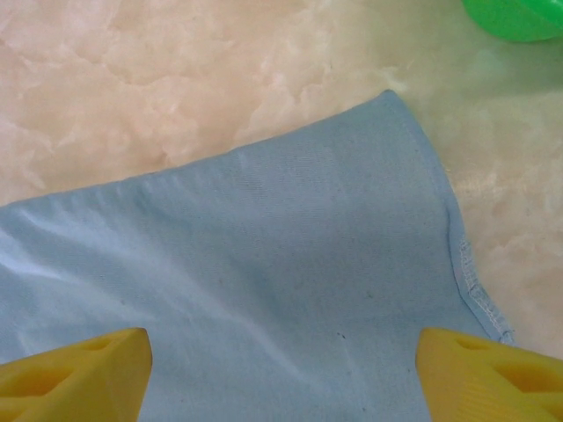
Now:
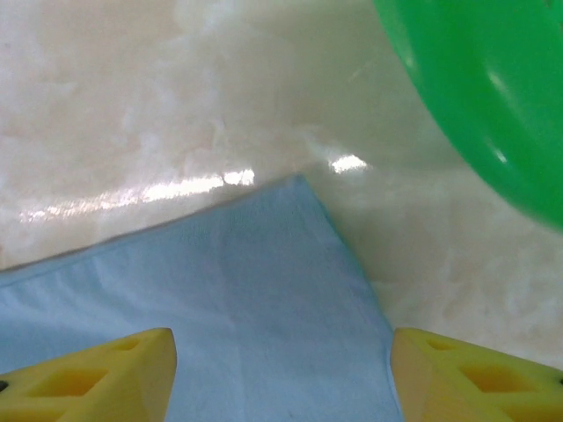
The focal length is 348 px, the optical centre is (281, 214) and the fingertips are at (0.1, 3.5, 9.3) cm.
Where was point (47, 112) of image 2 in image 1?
[212, 60]
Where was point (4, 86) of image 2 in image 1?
[187, 43]
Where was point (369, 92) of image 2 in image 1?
[432, 45]
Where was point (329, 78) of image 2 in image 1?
[405, 36]
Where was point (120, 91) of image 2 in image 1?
[262, 46]
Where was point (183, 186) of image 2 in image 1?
[298, 110]
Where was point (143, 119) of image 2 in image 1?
[276, 63]
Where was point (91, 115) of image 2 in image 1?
[241, 61]
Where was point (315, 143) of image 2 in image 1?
[394, 79]
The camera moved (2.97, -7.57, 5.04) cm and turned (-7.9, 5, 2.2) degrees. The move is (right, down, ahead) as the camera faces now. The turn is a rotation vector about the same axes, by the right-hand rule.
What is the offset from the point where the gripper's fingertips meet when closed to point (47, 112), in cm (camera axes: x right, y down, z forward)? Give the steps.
Same point in image 1: (212, 60)
Lens distortion: small
With the camera's turn undone = (212, 60) rotated by (7.9, -5, -2.2) degrees = (166, -2)
Disparity in x = 166 - 47 = 119 px
Pixels from centre = 166 - 281 = -115 px
Depth = (focal length * move right - pixels from centre * move ahead) / disparity = (348 * 2.97 - (-115) * 5.04) / 119 = (1033.56 - (-579.6)) / 119 = 1613.16 / 119 = 13.6 cm
Right of the camera = (x - centre x) * depth / focal length = (47 - 281) * 13.6 / 348 = -9.1 cm
Down from the camera = (y - centre y) * depth / focal length = (112 - 214) * 13.6 / 348 = -4.0 cm
Offset = (right, down, depth) - fingertips = (-9.1, -4.0, 13.6) - (0.1, 3.5, 9.3) = (-9.2, -7.5, 4.3) cm
Between the fingers? no
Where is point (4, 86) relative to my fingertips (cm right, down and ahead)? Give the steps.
Same point in image 1: (187, 43)
Lens distortion: small
With the camera's turn undone = (187, 43) rotated by (7.9, -5, -2.2) degrees = (136, -23)
Disparity in x = 136 - 4 = 132 px
Pixels from centre = 136 - 281 = -145 px
Depth = (focal length * move right - pixels from centre * move ahead) / disparity = (348 * 2.97 - (-145) * 5.04) / 132 = (1033.56 - (-730.8)) / 132 = 1764.36 / 132 = 13.4 cm
Right of the camera ~ -10.8 cm
Down from the camera ~ -5.0 cm
Offset = (right, down, depth) - fingertips = (-10.8, -5.0, 13.4) - (0.1, 3.5, 9.3) = (-10.9, -8.5, 4.1) cm
Between the fingers? no
